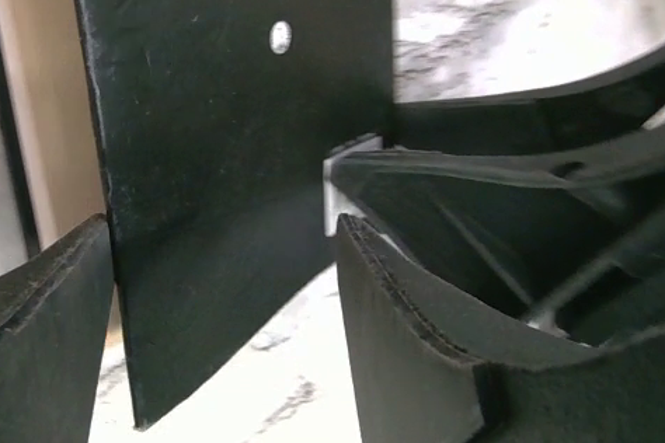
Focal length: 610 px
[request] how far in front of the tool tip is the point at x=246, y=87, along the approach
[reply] around 45mm
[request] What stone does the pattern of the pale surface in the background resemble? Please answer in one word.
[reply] Marble
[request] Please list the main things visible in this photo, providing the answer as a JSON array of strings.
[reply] ["dark flat panel with a small hole", "dark gripper fingers", "white marbled surface", "tan object at the left edge"]
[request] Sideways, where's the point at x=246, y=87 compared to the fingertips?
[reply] 5mm right
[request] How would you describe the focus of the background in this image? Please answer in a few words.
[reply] Soft and somewhat blurry.
